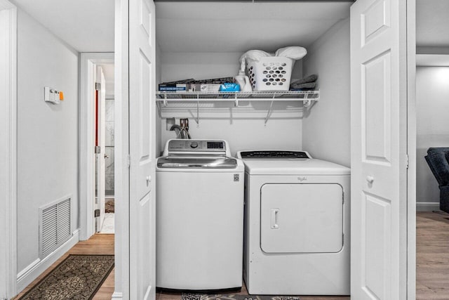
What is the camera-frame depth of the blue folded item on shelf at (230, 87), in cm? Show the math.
Edge pixels: (219, 87), (240, 87)
True size across the line of sight ≈ 18.0 cm
Size in pixels = 240 - 219 = 21 px
Focal length ≈ 290 px
Depth = focal length * true size / size in pixels = 290 * 18.0 / 21 = 248.6 cm
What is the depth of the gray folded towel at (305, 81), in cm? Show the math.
Edge pixels: (290, 83), (316, 82)
True size across the line of sight ≈ 23.3 cm
Size in pixels = sqrt((316 - 290)^2 + (83 - 82)^2) = 26 px
Depth = focal length * true size / size in pixels = 290 * 23.3 / 26 = 259.9 cm
